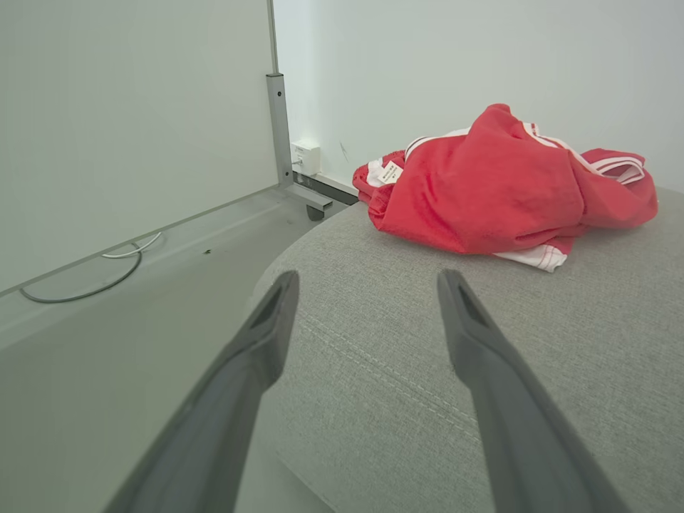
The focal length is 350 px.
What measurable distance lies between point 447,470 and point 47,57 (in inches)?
32.74

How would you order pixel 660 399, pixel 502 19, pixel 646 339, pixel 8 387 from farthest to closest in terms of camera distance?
pixel 502 19 → pixel 8 387 → pixel 646 339 → pixel 660 399

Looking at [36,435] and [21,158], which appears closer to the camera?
[36,435]

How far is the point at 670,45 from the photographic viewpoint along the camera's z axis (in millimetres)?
501

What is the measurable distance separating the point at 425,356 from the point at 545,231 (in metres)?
0.143

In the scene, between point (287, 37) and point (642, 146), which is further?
point (287, 37)

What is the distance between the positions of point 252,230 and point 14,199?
0.521 meters

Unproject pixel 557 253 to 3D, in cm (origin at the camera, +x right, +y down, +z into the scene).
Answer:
(17.6, -0.3, 26.8)

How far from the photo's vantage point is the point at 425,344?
0.803ft

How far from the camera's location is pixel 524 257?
10.78 inches

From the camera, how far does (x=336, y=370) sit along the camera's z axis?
263 millimetres

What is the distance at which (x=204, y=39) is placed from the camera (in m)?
0.773

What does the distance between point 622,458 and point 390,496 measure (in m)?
0.154

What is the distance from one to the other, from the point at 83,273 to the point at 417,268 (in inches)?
34.24

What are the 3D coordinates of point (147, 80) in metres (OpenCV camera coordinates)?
(-0.389, -0.354, 0.722)

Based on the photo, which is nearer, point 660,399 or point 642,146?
point 660,399

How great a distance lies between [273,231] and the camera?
1035mm

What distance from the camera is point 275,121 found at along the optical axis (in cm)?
96.9

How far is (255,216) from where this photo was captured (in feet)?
3.647

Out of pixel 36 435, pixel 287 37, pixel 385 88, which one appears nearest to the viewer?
pixel 36 435

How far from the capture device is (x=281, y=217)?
1.108m

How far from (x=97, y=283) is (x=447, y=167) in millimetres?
834

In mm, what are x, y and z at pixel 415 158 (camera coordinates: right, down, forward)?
(72, -95, 334)
